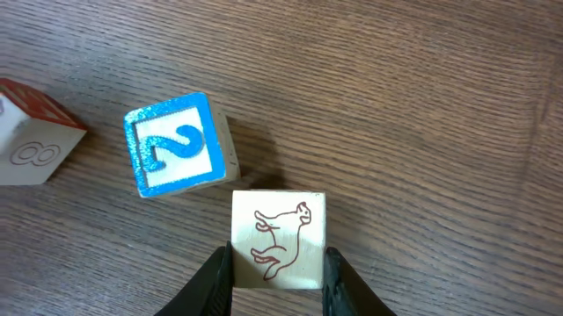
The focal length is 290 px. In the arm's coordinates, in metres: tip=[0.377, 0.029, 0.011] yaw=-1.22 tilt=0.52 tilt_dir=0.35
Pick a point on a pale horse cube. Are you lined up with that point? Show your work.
Pale horse cube: at (278, 240)
Spot straight below the gripper: (277, 262)
Error right in the image ≈ 0.001 m
Error up in the image ≈ 0.008 m
Image right, in the arm's axes = (cos(yaw), sin(yaw)) = (cos(-1.22), sin(-1.22)) = (0.344, -0.939)
Image up, in the arm's axes = (-sin(yaw), cos(yaw)) = (0.939, 0.344)
Move = error right × image right + error up × image up = 0.001 × (0.344, -0.939) + 0.008 × (0.939, 0.344) = (0.008, 0.002) m
New position = tip + move = (0.377, 0.029) + (0.008, 0.002) = (0.385, 0.031) m
Length of the move = √(0.008² + 0.002²) = 0.008 m
Lined up (within 0.02 m)? 0.008 < 0.02, so yes
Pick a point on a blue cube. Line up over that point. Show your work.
Blue cube: at (173, 145)
Spot straight below the gripper: (277, 262)
Error right in the image ≈ -0.033 m
Error up in the image ≈ 0.038 m
Image right, in the arm's axes = (cos(yaw), sin(yaw)) = (cos(-1.22), sin(-1.22)) = (0.344, -0.939)
Image up, in the arm's axes = (-sin(yaw), cos(yaw)) = (0.939, 0.344)
Move = error right × image right + error up × image up = -0.033 × (0.344, -0.939) + 0.038 × (0.939, 0.344) = (0.024, 0.044) m
New position = tip + move = (0.377, 0.029) + (0.024, 0.044) = (0.401, 0.073) m
Length of the move = √(0.024² + 0.044²) = 0.050 m
Lined up to begin with (within 0.02 m)? 0.050 ≥ 0.02, so no
